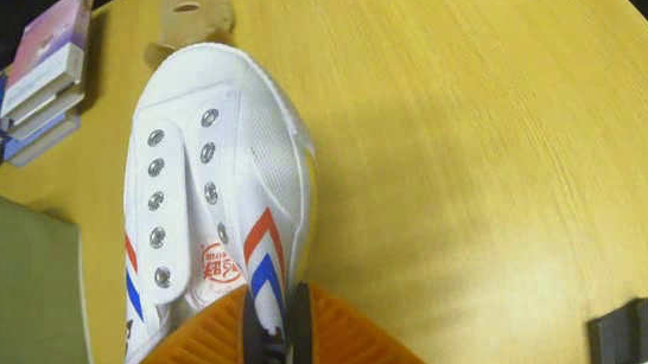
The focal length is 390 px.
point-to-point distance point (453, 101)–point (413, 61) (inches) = 2.7
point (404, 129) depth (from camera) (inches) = 13.8
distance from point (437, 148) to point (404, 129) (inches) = 1.5
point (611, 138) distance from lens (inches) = 11.1
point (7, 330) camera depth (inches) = 10.1
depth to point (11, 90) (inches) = 16.8
